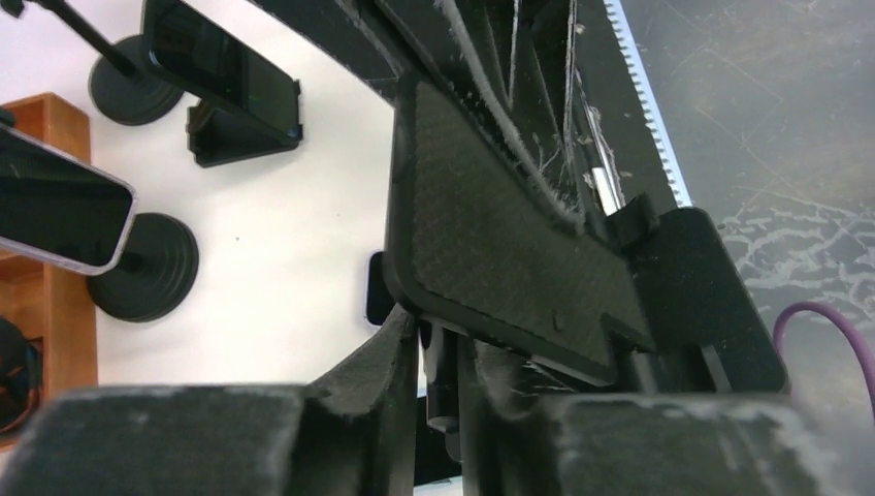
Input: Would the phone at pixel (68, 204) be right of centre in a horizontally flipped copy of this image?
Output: yes
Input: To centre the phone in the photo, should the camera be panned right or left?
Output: left
